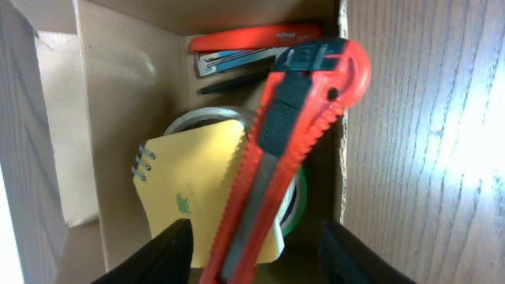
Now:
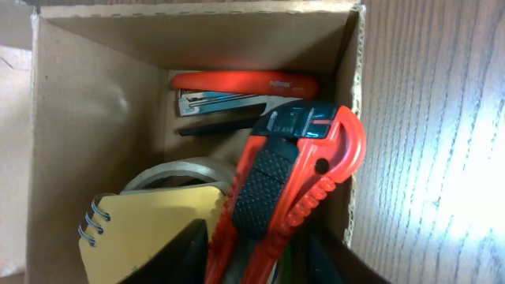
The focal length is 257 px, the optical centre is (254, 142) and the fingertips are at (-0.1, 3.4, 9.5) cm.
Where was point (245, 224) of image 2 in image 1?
[270, 146]
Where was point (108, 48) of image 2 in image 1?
[133, 18]
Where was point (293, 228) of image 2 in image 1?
[309, 146]
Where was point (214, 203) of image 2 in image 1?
[240, 137]
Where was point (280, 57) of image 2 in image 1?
[284, 9]
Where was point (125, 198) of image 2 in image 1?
[166, 138]
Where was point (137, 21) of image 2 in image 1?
out of view
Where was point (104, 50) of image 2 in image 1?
[130, 21]
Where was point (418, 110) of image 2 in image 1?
[420, 47]
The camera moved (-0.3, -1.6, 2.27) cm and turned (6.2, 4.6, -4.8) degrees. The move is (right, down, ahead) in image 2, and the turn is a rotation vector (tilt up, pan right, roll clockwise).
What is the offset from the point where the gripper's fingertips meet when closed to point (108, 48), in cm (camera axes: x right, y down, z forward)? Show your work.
In image 1: (133, 18)
Lens distortion: small
Corrected for the turn = (133, 18) rotated by (-6.2, -4.6, 4.8) degrees = (123, 36)
Shift in x = 123 − 108 = 15 px
Pixels from centre = 123 − 254 = -131 px
Depth = (focal length × move right − pixels from centre × move ahead) / shift = (257 × (-0.3) − (-131) × 2.27) / 15 = (-77.1 − (-297.37)) / 15 = 220.27 / 15 = 14.7 cm
Right of the camera ≈ -8.5 cm
Down from the camera ≈ -5.4 cm
Offset = (right, down, depth) − fingertips = (-8.5, -5.4, 14.7) − (-0.1, 3.4, 9.5) = (-8.4, -8.8, 5.2) cm
Would the fingertips close on that exact spot? no
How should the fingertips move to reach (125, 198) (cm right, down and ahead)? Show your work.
In image 1: (166, 138)
Lens distortion: small
Corrected for the turn = (166, 138) rotated by (-6.2, -4.6, 4.8) degrees = (141, 158)
Shift in y = 158 − 198 = -40 px
Pixels from centre = 158 − 142 = 16 px
Depth = (focal length × move down − pixels from centre × move ahead) / shift = (257 × (-1.6) − 16 × 2.27) / (-40) = (-411.2 − 36.32) / (-40) = -447.52 / (-40) = 11.2 cm
Right of the camera = (x − centre x) × depth / focal length = (125 − 254) × 11.2 / 257 = -5.6 cm
Down from the camera = (y − centre y) × depth / focal length = (198 − 142) × 11.2 / 257 = 2.4 cm
Offset = (right, down, depth) − fingertips = (-5.6, 2.4, 11.2) − (-0.1, 3.4, 9.5) = (-5.5, -1.0, 1.7) cm
Would the fingertips close on that exact spot? no
